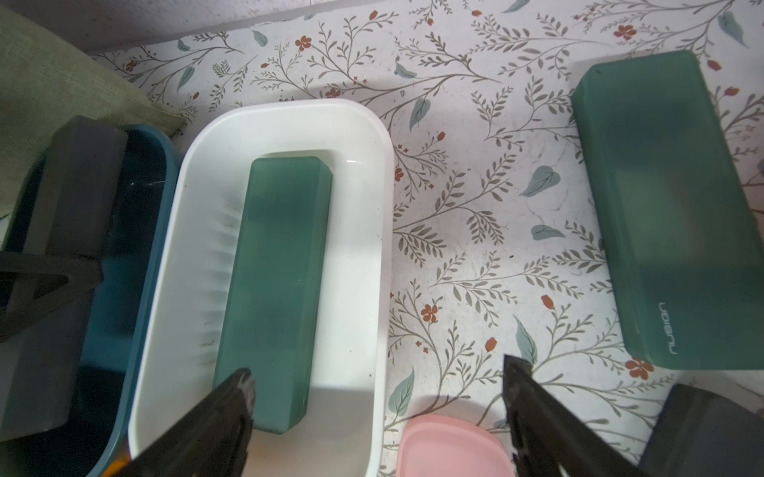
1. Is the width of the green case at (271,310) above 0.05 metres?
yes
2. How far is the white bin at (332,130) from the green case at (271,310) in metres?
Approximately 0.140 metres.
3. What distance is the green case at (271,310) from the camera at in metres?
I'd say 0.208 metres.
